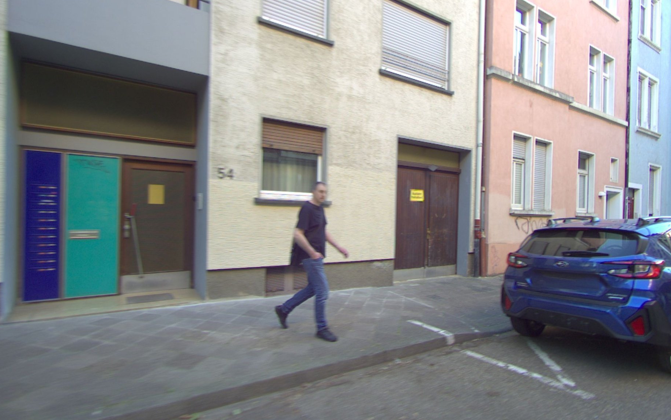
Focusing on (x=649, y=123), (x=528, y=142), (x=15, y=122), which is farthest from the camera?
(x=649, y=123)

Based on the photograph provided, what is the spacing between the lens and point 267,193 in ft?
19.7

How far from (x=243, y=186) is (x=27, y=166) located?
2.84 metres

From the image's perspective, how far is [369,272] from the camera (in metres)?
7.04

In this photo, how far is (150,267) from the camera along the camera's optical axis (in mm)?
5823

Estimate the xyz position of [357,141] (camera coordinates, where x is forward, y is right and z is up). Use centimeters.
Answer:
(687, 42, 125)

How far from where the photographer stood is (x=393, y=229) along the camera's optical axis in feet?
24.5

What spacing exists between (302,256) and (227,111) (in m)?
2.69

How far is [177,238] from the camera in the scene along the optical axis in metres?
6.07

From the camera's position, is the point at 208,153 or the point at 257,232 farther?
the point at 257,232

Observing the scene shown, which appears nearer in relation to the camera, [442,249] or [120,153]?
[120,153]

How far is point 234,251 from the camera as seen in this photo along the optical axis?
220 inches

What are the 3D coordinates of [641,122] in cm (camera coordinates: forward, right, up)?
(1443, 1235, 340)

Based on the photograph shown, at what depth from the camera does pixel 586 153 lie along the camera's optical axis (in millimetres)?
12143

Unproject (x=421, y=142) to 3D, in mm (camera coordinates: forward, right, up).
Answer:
(8177, 1967, 1462)

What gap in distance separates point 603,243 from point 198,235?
5355 mm

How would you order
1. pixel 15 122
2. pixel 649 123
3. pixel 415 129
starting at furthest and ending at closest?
pixel 649 123
pixel 415 129
pixel 15 122

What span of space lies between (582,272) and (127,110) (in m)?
6.39

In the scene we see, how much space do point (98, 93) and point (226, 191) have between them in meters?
2.30

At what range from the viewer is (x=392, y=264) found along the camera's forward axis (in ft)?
25.5

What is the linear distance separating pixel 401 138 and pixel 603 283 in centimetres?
497

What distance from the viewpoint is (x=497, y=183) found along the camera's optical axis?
8.94 metres
